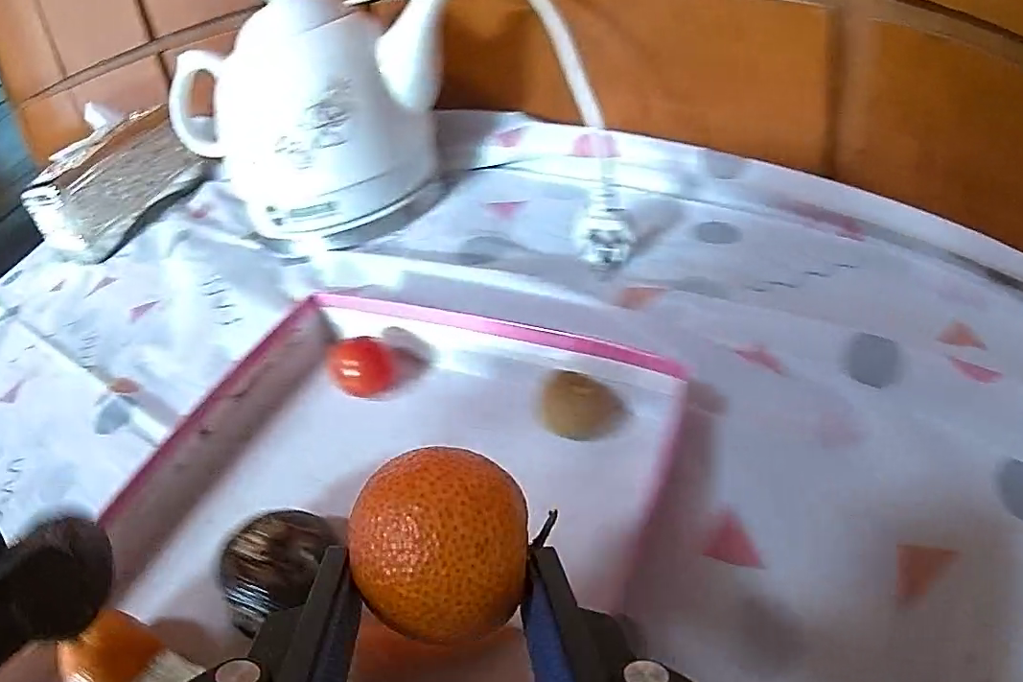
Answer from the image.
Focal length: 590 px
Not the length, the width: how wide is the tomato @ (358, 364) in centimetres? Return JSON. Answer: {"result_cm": 3.0}
